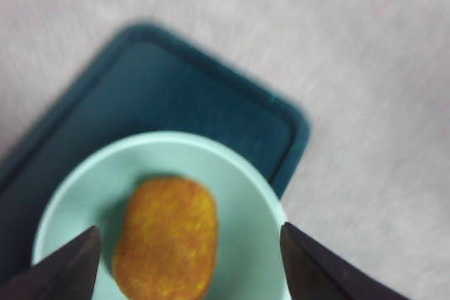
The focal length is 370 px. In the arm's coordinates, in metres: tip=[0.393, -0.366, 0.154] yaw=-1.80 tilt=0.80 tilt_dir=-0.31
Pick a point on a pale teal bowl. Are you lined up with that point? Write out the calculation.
Pale teal bowl: at (252, 219)
Going straight down, the gripper lands at: (182, 264)
Error right in the picture ≈ 0.040 m
Error up in the picture ≈ 0.026 m
Picture right, in the arm's axes = (cos(yaw), sin(yaw)) = (cos(-1.80), sin(-1.80)) = (-0.227, -0.974)
Picture up, in the arm's axes = (-sin(yaw), cos(yaw)) = (0.974, -0.227)
Move = error right * picture right + error up * picture up = 0.040 * (-0.227, -0.974) + 0.026 * (0.974, -0.227) = (0.016, -0.045) m
Goal = tip + move = (0.393, -0.366) + (0.016, -0.045) = (0.409, -0.411) m
Distance to move = sqrt(0.016^2 + (-0.045)^2) = 0.048 m
Lined up (within 0.02 m)? 0.048 >= 0.02, so no
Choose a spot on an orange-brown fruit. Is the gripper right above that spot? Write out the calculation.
Orange-brown fruit: at (167, 243)
Going straight down, the gripper lands at: (182, 264)
Error right in the picture ≈ -0.007 m
Error up in the picture ≈ 0.010 m
Picture right, in the arm's axes = (cos(yaw), sin(yaw)) = (cos(-1.80), sin(-1.80)) = (-0.227, -0.974)
Picture up, in the arm's axes = (-sin(yaw), cos(yaw)) = (0.974, -0.227)
Move = error right * picture right + error up * picture up = -0.007 * (-0.227, -0.974) + 0.010 * (0.974, -0.227) = (0.011, 0.005) m
Goal = tip + move = (0.393, -0.366) + (0.011, 0.005) = (0.404, -0.361) m
Distance to move = sqrt(0.011^2 + 0.005^2) = 0.012 m
Lined up (within 0.02 m)? 0.012 < 0.02, so yes
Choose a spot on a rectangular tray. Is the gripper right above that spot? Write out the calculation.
Rectangular tray: at (153, 86)
Going straight down, the gripper lands at: (182, 264)
Error right in the picture ≈ -0.021 m
Error up in the picture ≈ 0.133 m
Picture right, in the arm's axes = (cos(yaw), sin(yaw)) = (cos(-1.80), sin(-1.80)) = (-0.227, -0.974)
Picture up, in the arm's axes = (-sin(yaw), cos(yaw)) = (0.974, -0.227)
Move = error right * picture right + error up * picture up = -0.021 * (-0.227, -0.974) + 0.133 * (0.974, -0.227) = (0.134, -0.010) m
Goal = tip + move = (0.393, -0.366) + (0.134, -0.010) = (0.527, -0.376) m
Distance to move = sqrt(0.134^2 + (-0.010)^2) = 0.134 m
Lined up (within 0.02 m)? 0.134 >= 0.02, so no
